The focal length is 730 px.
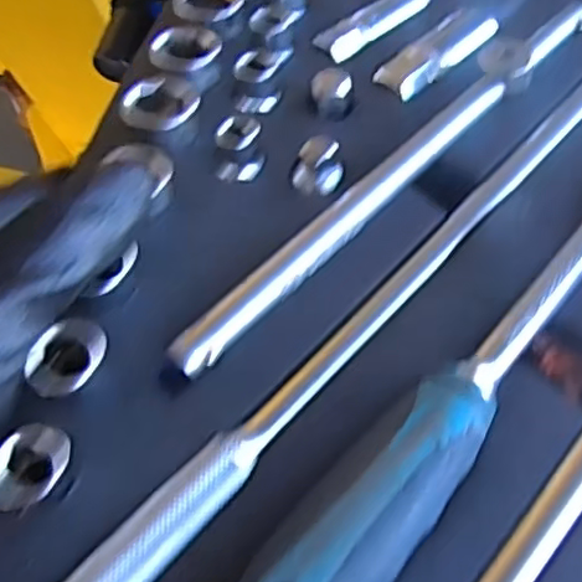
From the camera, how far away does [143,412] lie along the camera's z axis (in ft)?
0.772

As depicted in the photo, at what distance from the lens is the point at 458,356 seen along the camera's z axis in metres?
0.236

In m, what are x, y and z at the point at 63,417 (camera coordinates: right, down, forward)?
(-0.067, 0.038, 0.235)

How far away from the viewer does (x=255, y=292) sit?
0.823 feet

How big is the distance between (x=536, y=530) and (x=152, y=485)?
0.387 ft

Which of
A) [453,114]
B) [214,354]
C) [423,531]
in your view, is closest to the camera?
[423,531]

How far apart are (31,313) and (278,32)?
0.168 m

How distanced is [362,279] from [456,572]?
10.2 cm

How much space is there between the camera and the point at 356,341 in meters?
0.249

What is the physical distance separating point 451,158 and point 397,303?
0.071 m

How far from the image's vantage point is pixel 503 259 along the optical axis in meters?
0.256

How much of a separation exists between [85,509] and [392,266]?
12.6cm

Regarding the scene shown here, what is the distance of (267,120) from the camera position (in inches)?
11.78

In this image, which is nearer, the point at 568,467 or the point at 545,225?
the point at 568,467

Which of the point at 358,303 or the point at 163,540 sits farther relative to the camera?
the point at 358,303

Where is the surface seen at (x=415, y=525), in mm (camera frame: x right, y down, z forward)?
(37, 69, 211)

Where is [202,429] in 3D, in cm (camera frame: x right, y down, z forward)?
(-2.6, 4.3, 23.4)

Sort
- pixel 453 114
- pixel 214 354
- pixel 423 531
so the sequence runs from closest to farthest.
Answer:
pixel 423 531
pixel 214 354
pixel 453 114

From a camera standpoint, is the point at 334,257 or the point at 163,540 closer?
the point at 163,540

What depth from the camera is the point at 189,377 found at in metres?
0.235

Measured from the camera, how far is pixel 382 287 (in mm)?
258

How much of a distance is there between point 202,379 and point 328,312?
0.048 meters

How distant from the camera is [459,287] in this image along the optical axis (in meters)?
0.254
